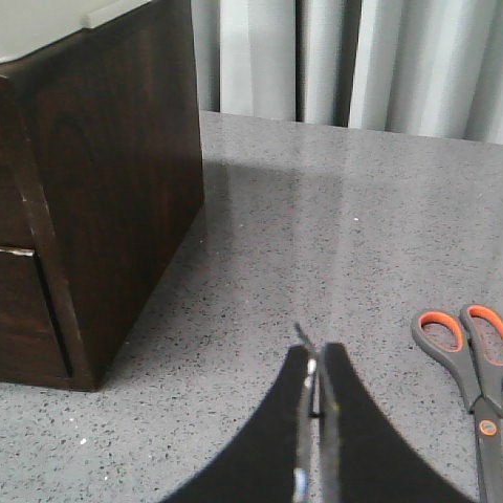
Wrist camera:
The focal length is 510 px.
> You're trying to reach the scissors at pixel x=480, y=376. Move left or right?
Right, that's it.
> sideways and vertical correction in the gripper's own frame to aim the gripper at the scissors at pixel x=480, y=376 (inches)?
Move 4.5 in right and 5.7 in down.
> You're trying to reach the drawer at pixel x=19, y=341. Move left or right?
Left, that's it.
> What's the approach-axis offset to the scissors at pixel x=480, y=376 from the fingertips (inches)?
Roughly 8.1 in ahead of the tips.
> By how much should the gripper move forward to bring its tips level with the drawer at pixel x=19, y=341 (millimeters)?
Around 173 mm to go.
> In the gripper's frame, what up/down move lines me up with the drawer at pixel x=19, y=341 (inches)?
Move the gripper 3.7 in down.
